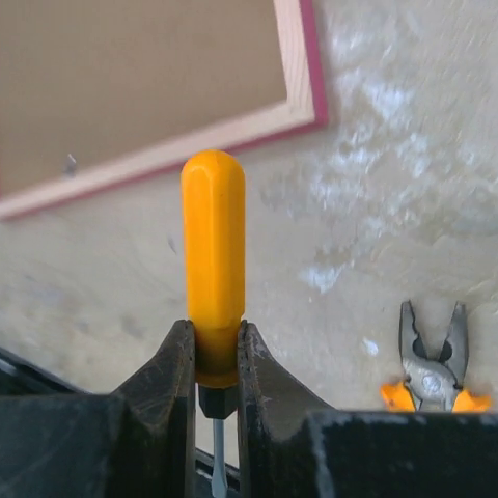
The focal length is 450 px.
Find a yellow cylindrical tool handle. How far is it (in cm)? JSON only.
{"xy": [212, 176], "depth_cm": 11.7}
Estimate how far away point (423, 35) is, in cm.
22.2
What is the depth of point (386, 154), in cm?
23.5
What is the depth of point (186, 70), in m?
0.29
